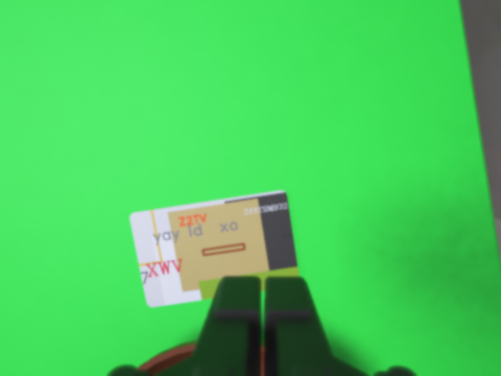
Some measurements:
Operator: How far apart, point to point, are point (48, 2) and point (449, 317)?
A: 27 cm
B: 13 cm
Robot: A
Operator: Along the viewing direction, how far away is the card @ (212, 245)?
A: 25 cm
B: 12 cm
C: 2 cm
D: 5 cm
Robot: A
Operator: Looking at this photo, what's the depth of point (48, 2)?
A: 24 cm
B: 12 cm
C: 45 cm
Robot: A
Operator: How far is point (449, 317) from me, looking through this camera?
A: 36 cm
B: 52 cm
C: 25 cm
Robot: C
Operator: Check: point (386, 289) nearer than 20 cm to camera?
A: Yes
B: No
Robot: B
